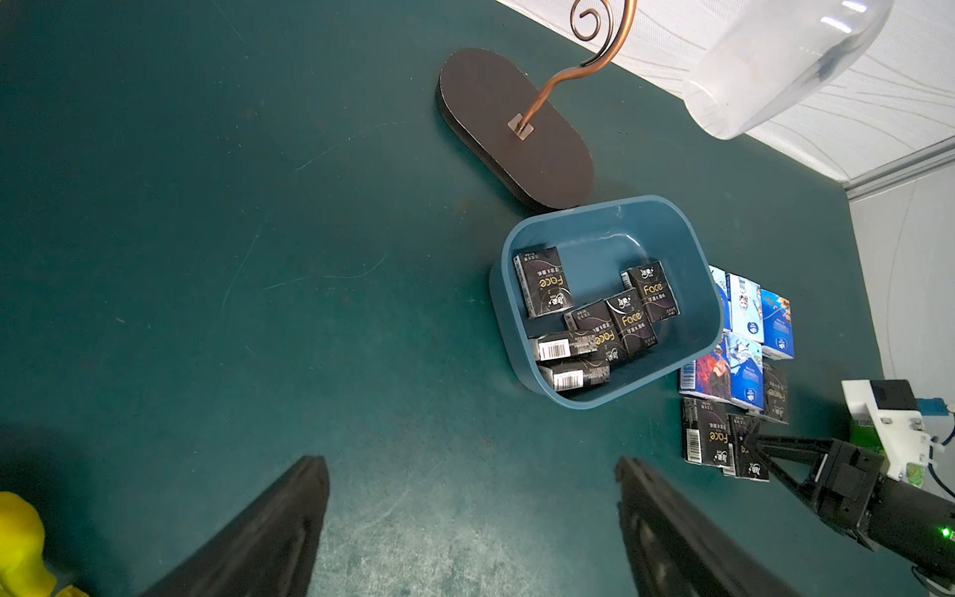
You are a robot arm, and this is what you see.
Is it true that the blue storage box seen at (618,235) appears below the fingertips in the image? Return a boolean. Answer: False.
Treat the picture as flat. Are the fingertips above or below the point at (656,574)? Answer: The fingertips appear above the point at (656,574) in the picture.
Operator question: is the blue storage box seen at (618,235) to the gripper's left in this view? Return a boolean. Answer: false
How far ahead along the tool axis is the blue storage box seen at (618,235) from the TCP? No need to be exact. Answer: The blue storage box seen at (618,235): 0.32 meters.
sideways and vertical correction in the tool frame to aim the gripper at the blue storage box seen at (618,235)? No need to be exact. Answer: Go 0.17 meters to the right and 0.04 meters down.
